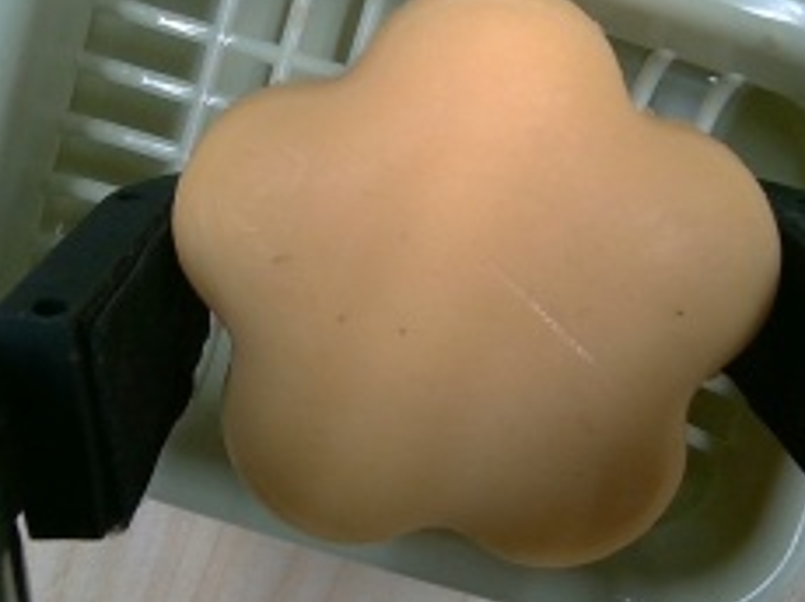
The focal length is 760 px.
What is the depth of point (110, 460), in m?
0.071
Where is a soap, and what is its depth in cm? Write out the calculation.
Location: (481, 253)
Endpoints: (263, 502), (638, 109)
Apparent span = √((638 − 263)² + (502 − 109)²) = 543 px
Real span ≈ 5.6 cm
Distance = focal length × real span / apparent span = 760 × 5.6 / 543 = 7.8 cm
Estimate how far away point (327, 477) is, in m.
0.076
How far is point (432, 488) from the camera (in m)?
0.076
